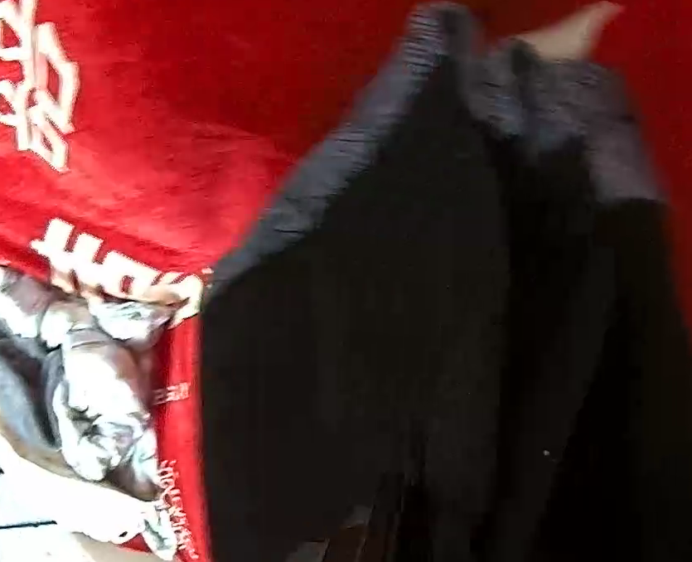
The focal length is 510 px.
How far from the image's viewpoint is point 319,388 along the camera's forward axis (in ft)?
0.685

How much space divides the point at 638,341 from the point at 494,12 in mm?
161

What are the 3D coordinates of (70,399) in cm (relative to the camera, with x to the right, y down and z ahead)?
(-50.7, 18.6, 81.6)

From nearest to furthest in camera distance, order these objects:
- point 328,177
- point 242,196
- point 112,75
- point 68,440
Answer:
point 328,177, point 112,75, point 242,196, point 68,440

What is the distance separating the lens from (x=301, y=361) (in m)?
0.219

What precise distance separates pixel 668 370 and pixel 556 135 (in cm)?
8.2

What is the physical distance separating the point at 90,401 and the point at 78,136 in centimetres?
59.5

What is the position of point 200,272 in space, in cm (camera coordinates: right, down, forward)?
(-22.4, -1.8, 76.8)

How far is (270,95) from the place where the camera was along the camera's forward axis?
0.874ft

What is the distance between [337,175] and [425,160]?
0.056 m

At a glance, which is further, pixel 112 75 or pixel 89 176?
pixel 89 176

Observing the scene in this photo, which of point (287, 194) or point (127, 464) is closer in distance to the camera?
point (287, 194)

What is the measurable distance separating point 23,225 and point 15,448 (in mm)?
443

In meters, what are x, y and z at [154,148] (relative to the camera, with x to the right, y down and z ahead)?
(-0.139, -0.097, 0.343)

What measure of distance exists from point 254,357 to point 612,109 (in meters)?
0.194

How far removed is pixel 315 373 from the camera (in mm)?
210

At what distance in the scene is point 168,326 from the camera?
0.895m

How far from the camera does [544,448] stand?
0.101 m

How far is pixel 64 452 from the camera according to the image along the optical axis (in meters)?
0.826

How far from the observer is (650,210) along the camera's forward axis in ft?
0.446

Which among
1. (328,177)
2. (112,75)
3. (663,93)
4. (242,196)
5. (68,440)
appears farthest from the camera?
(68,440)

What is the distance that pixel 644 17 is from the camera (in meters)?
0.145
